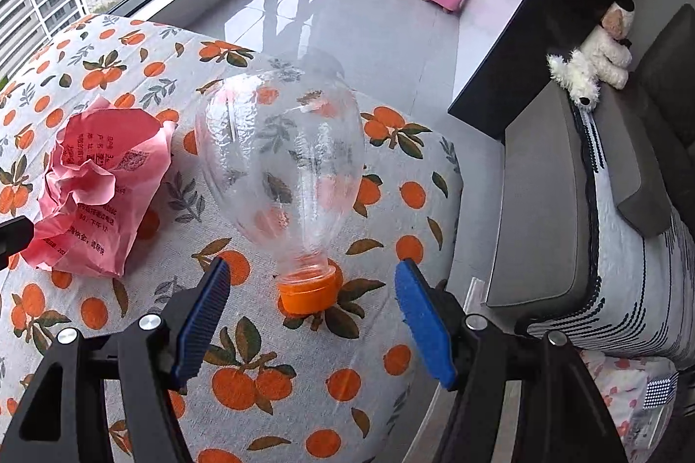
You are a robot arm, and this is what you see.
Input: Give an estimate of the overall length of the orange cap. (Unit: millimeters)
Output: about 31 mm
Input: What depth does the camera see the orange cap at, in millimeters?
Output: about 144 mm
